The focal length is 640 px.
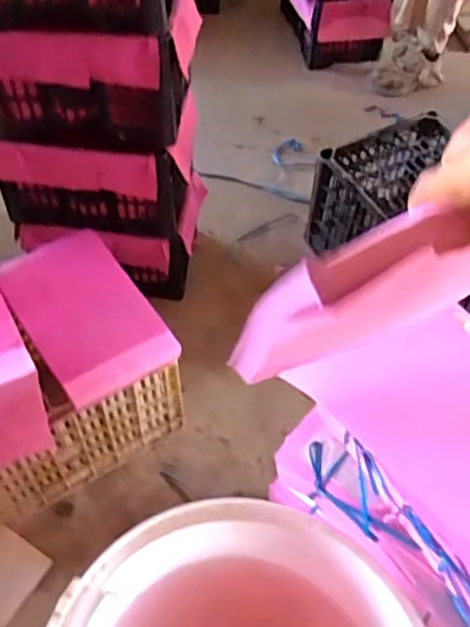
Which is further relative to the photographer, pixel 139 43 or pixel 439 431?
pixel 139 43

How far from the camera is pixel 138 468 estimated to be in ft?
4.428

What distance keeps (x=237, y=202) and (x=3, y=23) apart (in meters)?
0.897

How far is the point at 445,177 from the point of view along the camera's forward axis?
1.355ft

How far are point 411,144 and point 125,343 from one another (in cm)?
91.1

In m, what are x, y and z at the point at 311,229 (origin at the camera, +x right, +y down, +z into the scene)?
(0.203, -0.221, 1.777)

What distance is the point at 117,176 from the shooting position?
134.1cm

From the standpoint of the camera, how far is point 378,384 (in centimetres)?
76.6

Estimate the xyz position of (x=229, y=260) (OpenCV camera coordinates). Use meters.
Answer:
(-0.018, -0.135, 1.734)

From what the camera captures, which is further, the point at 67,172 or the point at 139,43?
the point at 67,172

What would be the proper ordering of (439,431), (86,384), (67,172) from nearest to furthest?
(439,431)
(86,384)
(67,172)

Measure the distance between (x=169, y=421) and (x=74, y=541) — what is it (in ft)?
1.039

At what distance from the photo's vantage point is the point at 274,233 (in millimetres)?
1763

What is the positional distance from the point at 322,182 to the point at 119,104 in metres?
0.590

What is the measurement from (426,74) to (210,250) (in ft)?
3.297

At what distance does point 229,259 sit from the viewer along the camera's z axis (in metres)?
1.737

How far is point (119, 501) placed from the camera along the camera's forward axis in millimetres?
1285

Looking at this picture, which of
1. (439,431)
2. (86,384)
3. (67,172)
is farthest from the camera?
(67,172)

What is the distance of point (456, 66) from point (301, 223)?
97.6 centimetres

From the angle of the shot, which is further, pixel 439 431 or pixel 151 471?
pixel 151 471

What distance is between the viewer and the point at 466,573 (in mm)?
725

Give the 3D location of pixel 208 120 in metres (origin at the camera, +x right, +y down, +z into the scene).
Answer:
(-0.088, -0.584, 2.031)

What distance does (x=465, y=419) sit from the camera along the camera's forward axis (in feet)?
2.480
